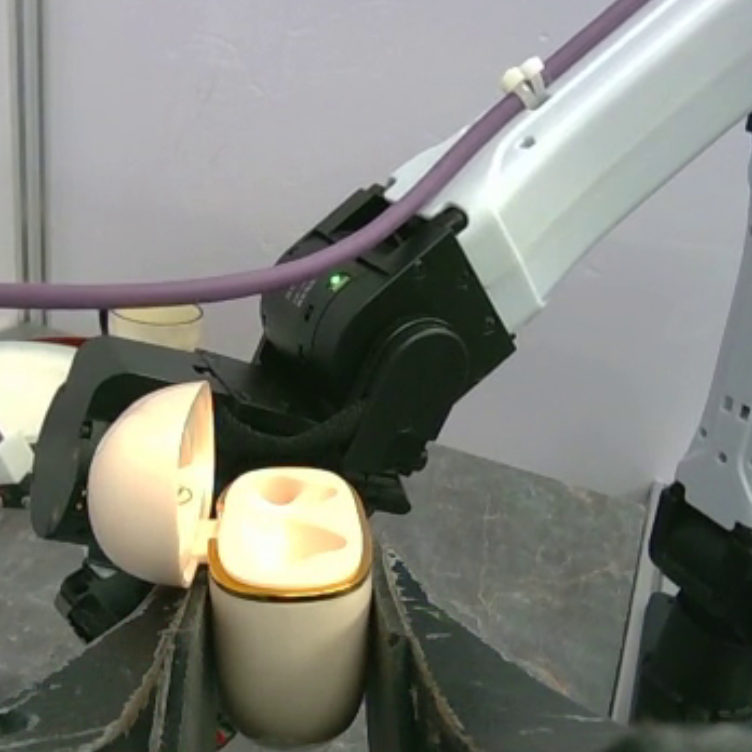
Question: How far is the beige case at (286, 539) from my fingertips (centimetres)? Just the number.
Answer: 3.0

